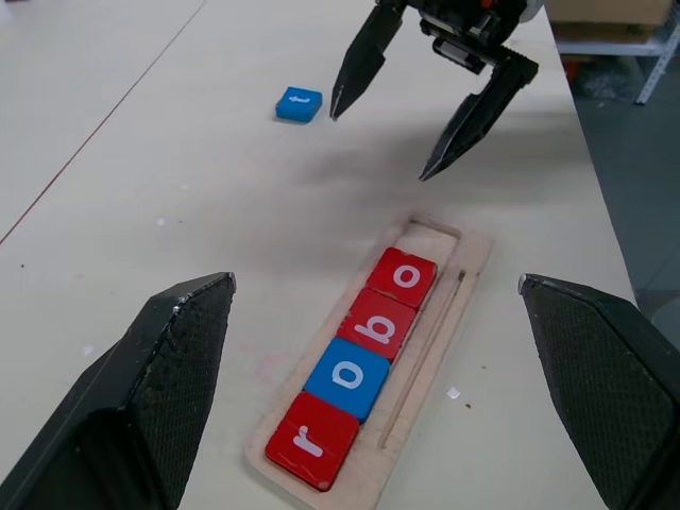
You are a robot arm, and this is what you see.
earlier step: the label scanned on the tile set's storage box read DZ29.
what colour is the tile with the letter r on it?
red
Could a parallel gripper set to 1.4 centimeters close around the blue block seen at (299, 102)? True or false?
false
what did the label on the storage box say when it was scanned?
DZ29
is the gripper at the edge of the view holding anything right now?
no, its jaws are open and not holding anything.
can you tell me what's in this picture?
a wooden tray holding red and blue letter tiles sits on a white table, with another blue tile further back and black gripper fingers around the scene.
